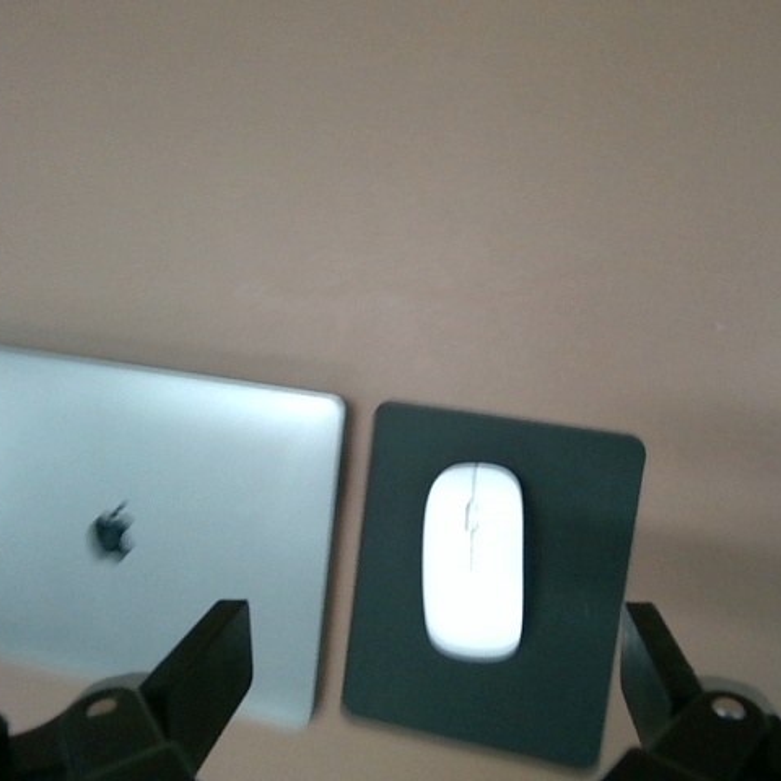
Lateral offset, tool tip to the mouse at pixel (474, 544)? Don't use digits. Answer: One centimetre right.
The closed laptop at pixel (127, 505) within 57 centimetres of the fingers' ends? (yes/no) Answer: Yes.
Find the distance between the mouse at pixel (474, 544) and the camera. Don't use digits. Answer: Thirty-six centimetres.
